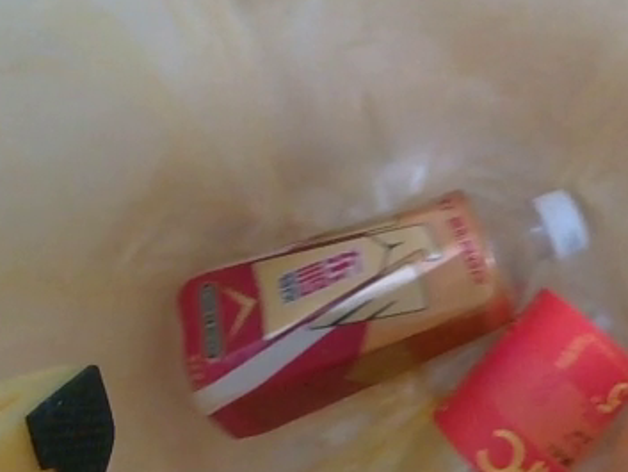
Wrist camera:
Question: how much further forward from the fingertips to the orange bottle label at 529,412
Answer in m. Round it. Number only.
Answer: 0.13

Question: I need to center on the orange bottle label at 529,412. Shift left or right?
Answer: right

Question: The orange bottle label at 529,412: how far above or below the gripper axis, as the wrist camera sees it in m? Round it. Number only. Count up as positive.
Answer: -0.14

